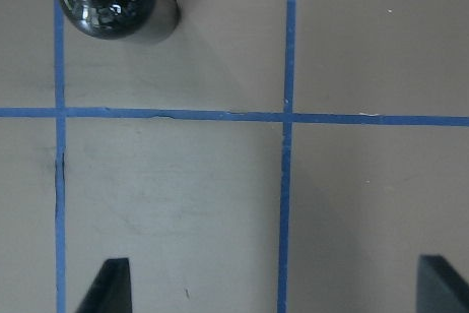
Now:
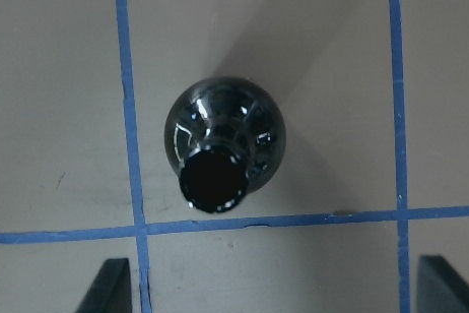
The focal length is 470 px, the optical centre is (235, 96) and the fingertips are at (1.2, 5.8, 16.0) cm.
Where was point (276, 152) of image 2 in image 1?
[145, 6]
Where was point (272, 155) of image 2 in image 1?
[141, 7]
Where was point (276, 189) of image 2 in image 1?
[179, 84]
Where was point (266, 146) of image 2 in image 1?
out of view
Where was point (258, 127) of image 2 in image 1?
out of view
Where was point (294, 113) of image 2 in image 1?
[201, 20]
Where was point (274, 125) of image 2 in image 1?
out of view
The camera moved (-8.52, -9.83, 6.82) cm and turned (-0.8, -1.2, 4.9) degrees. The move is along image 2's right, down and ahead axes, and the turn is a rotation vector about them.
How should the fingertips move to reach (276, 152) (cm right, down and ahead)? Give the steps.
Same point in image 1: (145, 6)
Lens distortion: small
Without the rotation = (145, 6) rotated by (0.8, 1.2, -4.9) degrees = (147, 7)
Parallax in y = 7 - 152 = -145 px
Pixels from centre = 7 - 96 = -89 px
Depth = (focal length * move down - pixels from centre * move ahead) / parallax = (470 * (-9.83) - (-89) * 6.82) / (-145) = (-4620.1 - (-606.98)) / (-145) = -4013.12 / (-145) = 27.7 cm
Right of the camera = (x - centre x) * depth / focal length = (276 - 235) * 27.7 / 470 = 2.4 cm
Down from the camera = (y - centre y) * depth / focal length = (152 - 96) * 27.7 / 470 = 3.3 cm
From the fingertips = (right, down, depth) - fingertips = (2.4, 3.3, 27.7) - (1.2, 5.8, 16.0) = (1.2, -2.5, 11.7) cm
Between the fingers? no
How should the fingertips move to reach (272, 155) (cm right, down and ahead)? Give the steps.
Same point in image 1: (141, 7)
Lens distortion: small
Without the rotation = (141, 7) rotated by (0.8, 1.2, -4.9) degrees = (143, 9)
Parallax in y = 9 - 155 = -146 px
Pixels from centre = 9 - 96 = -87 px
Depth = (focal length * move down - pixels from centre * move ahead) / parallax = (470 * (-9.83) - (-87) * 6.82) / (-146) = (-4620.1 - (-593.34)) / (-146) = -4026.76 / (-146) = 27.6 cm
Right of the camera = (x - centre x) * depth / focal length = (272 - 235) * 27.6 / 470 = 2.2 cm
Down from the camera = (y - centre y) * depth / focal length = (155 - 96) * 27.6 / 470 = 3.5 cm
From the fingertips = (right, down, depth) - fingertips = (2.2, 3.5, 27.6) - (1.2, 5.8, 16.0) = (1.0, -2.3, 11.6) cm
Between the fingers? no
